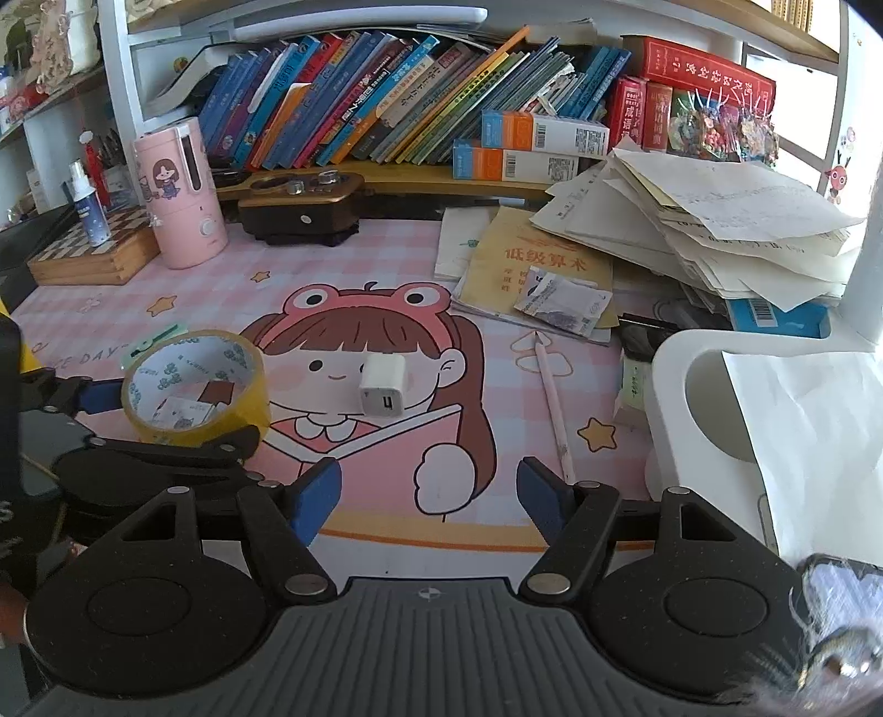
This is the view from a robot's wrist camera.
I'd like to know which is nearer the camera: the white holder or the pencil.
Should be the white holder.

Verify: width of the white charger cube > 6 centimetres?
no

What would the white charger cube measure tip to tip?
Best guess, 3.7 centimetres.

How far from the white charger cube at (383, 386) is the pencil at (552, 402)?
My estimate is 10.3 centimetres.

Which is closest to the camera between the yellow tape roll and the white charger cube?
Should be the yellow tape roll.

